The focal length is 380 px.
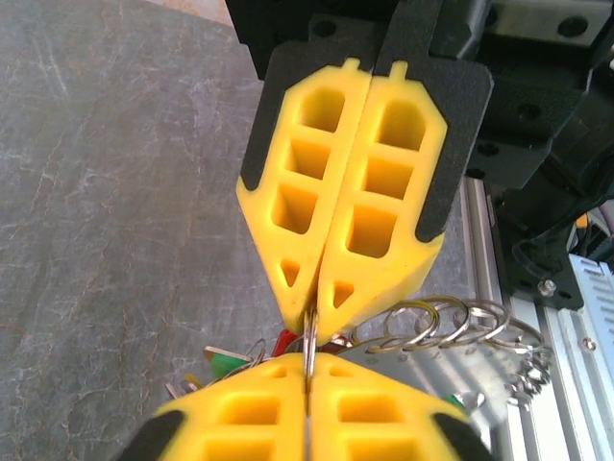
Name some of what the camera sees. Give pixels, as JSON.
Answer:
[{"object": "green key", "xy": [228, 363]}, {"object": "keyring", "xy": [308, 344]}, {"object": "red key", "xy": [286, 340]}]

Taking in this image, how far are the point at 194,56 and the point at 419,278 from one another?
0.476 metres

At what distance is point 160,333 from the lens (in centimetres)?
24.2

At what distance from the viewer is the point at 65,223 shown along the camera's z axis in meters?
0.279

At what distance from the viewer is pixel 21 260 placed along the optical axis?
25.3cm

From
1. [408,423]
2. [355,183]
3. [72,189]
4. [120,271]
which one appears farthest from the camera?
[72,189]

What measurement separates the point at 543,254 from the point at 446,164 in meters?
0.326

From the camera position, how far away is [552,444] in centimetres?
24.8

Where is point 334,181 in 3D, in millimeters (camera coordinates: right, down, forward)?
(6, -11, 86)

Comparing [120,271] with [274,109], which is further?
[120,271]

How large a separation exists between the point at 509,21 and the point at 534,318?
286 millimetres

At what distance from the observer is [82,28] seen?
0.461m

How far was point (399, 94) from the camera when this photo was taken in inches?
3.32

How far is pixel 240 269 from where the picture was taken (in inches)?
11.22

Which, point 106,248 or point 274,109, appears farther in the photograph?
point 106,248

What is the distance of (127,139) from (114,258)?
13.7cm

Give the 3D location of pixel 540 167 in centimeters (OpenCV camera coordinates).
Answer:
(20.2, -5.4, 32.7)

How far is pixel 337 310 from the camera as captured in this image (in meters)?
0.085
